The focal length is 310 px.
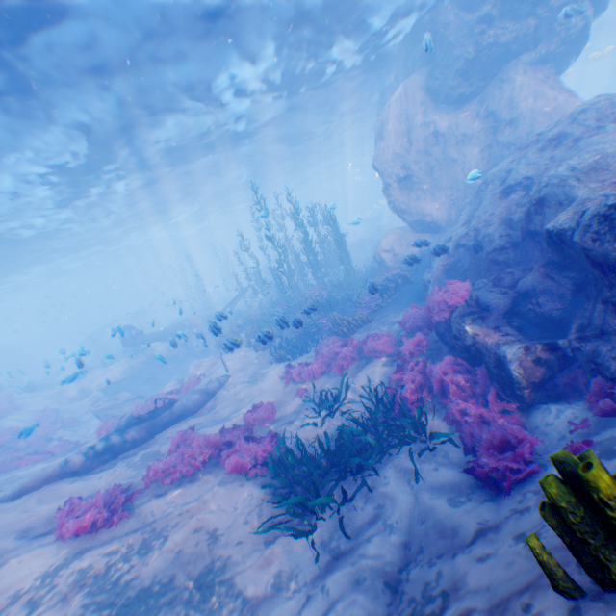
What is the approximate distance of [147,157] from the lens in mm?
19031

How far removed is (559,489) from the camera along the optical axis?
6.16 ft

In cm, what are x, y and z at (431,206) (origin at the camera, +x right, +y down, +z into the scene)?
(651, -534, 1620)

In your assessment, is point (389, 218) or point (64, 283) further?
point (64, 283)

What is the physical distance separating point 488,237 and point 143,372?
25.5 meters

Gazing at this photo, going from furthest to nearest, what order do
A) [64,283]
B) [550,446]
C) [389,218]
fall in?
[64,283], [389,218], [550,446]

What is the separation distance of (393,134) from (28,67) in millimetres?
15616

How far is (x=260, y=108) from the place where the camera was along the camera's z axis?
1836 cm

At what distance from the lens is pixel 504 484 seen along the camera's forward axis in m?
4.38

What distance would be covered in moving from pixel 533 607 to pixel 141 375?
27.5 meters

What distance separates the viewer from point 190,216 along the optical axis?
41000 mm

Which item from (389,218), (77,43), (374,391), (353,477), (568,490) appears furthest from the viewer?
(389,218)

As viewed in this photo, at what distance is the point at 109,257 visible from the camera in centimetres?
4828

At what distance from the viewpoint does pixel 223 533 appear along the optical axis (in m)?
5.98

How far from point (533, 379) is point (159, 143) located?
2075cm

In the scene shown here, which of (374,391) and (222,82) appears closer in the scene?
(374,391)

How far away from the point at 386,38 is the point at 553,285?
1655cm

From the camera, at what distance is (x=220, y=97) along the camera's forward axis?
15578mm

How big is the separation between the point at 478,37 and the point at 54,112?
18.3 meters

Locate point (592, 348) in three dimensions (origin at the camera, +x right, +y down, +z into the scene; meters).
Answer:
(4.63, 0.67, 5.02)

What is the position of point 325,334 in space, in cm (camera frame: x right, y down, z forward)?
(86, 128, 1489)

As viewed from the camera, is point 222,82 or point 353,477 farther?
point 222,82

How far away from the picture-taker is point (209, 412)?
39.3 ft
